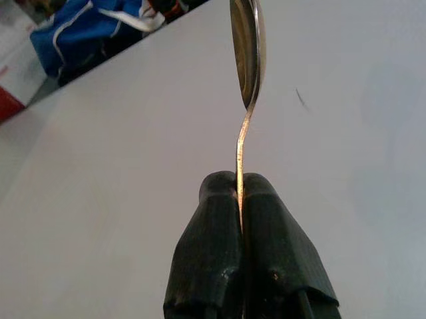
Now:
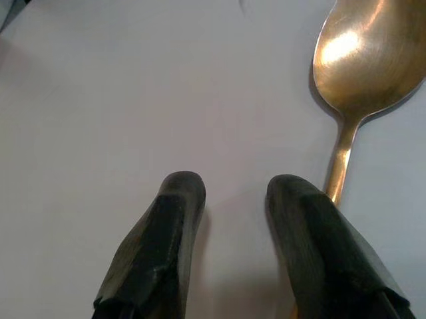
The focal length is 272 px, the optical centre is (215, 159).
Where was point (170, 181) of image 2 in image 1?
on the gripper
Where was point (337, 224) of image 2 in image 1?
on the gripper
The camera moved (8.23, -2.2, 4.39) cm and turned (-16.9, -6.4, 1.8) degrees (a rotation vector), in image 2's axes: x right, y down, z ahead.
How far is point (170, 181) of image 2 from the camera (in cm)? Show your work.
Match in image 1: it moves with the camera, so can't triangulate
Depth ~ 11.8 cm
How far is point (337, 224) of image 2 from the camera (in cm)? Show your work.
Match in image 1: it moves with the camera, so can't triangulate
Depth ~ 6.7 cm
